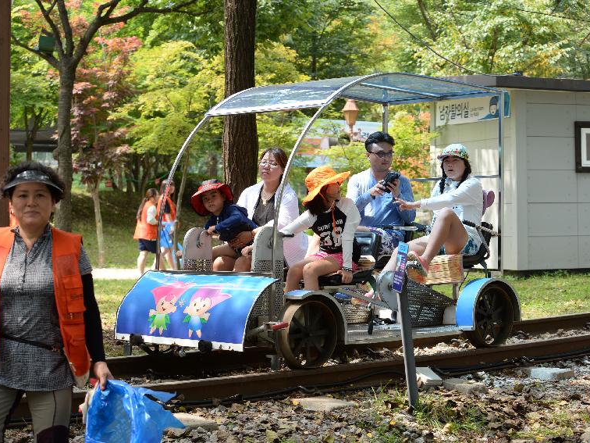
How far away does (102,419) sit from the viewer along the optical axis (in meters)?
8.02

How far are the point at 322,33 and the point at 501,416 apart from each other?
186ft

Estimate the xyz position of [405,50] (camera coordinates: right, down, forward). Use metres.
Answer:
(4.55, -7.05, 73.15)

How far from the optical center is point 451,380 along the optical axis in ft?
49.5

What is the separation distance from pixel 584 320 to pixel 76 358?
49.3ft

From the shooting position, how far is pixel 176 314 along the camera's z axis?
1486 cm

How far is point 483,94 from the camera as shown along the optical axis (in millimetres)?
19945

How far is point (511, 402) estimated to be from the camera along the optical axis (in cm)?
1331

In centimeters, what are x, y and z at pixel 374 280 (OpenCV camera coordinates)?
(76, 56, 1690)

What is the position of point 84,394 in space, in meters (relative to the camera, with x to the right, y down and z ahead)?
(-1.46, 1.20, 12.31)

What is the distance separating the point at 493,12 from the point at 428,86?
42.3 meters

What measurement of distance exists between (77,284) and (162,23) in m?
27.5

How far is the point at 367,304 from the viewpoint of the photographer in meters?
18.5

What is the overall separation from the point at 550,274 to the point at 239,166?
14.3 meters

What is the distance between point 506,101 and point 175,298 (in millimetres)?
5783

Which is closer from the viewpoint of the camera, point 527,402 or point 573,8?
point 527,402

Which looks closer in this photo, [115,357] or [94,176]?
[115,357]

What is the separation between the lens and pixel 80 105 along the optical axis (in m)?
52.0

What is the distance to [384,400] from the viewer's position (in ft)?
43.5

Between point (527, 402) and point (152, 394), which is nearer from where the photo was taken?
point (152, 394)

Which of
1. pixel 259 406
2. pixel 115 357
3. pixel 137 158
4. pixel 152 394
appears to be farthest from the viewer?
pixel 137 158

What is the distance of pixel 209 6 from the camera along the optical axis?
30485 mm

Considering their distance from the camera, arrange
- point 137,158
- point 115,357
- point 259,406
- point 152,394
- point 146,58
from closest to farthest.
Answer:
1. point 152,394
2. point 259,406
3. point 115,357
4. point 146,58
5. point 137,158
